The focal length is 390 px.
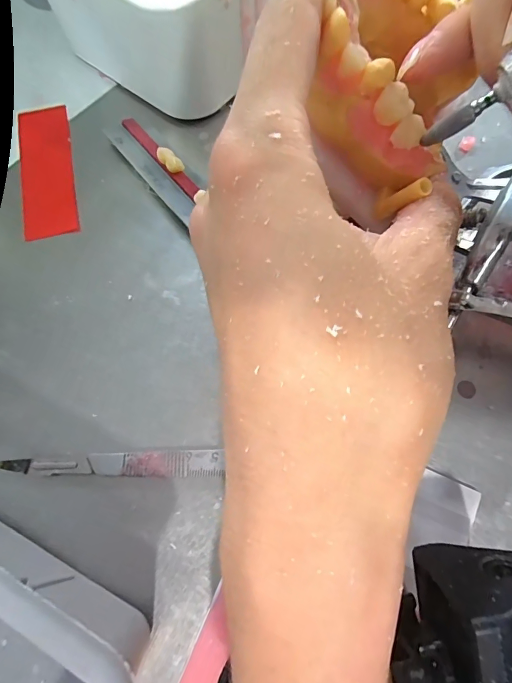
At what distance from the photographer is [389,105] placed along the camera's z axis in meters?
0.11

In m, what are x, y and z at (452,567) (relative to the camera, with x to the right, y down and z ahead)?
(0.054, 0.062, 0.106)

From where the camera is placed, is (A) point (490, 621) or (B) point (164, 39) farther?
(B) point (164, 39)

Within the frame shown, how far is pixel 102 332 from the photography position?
0.546 feet

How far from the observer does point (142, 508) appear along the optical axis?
5.58 inches

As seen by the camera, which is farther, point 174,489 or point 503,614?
point 174,489

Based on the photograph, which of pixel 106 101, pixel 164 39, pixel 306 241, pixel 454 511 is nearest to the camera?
pixel 306 241

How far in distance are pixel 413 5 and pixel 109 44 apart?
0.14m

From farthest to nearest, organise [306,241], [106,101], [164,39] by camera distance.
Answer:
[106,101]
[164,39]
[306,241]

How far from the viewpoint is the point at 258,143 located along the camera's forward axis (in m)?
0.09

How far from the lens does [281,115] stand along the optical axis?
0.09 meters

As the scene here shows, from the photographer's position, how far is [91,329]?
167 mm

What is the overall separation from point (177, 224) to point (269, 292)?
11.2 cm

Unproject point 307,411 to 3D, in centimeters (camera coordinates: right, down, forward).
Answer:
(1.0, 1.4, 7.5)

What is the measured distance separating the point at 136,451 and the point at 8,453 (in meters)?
0.05

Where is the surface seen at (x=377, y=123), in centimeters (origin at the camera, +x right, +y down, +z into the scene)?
(3.5, -6.2, 11.1)

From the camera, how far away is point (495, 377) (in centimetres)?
15.6

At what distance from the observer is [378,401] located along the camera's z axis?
7.4cm

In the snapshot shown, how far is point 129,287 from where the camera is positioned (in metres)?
0.17

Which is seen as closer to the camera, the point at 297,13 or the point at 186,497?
the point at 297,13

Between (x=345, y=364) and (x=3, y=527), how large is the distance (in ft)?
0.46
